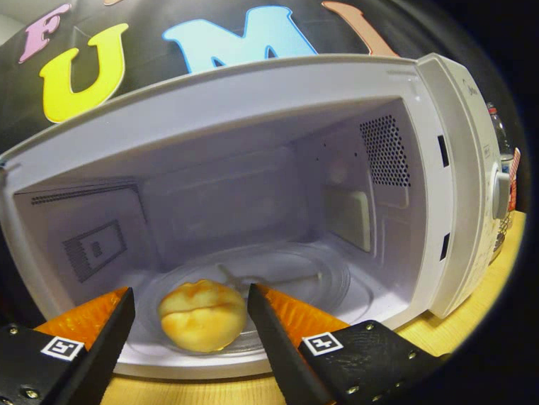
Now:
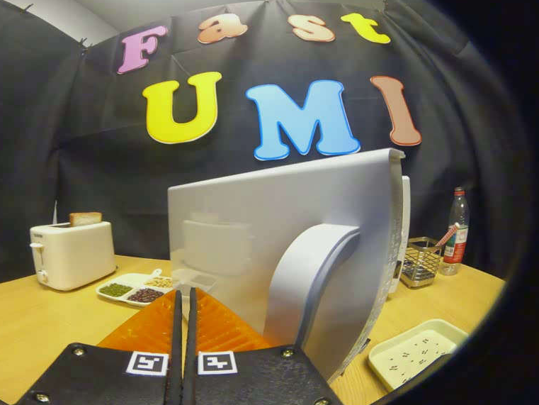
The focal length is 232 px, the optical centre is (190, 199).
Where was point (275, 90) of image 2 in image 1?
[202, 24]
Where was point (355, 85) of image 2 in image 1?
[304, 10]
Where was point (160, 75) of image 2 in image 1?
[60, 49]
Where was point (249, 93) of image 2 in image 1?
[167, 35]
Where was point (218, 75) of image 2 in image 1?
[124, 26]
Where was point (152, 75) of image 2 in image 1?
[52, 52]
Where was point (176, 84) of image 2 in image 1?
[75, 51]
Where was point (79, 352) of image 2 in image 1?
on the gripper
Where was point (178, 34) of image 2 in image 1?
[83, 6]
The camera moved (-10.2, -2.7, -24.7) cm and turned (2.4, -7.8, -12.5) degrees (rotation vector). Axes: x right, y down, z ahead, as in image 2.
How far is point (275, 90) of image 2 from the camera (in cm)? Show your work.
Same point in image 1: (202, 24)
Lens distortion: too large to triangulate
Depth ≈ 66.0 cm
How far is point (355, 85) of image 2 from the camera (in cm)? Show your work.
Same point in image 1: (304, 10)
Lens distortion: too large to triangulate
Depth ≈ 54.9 cm
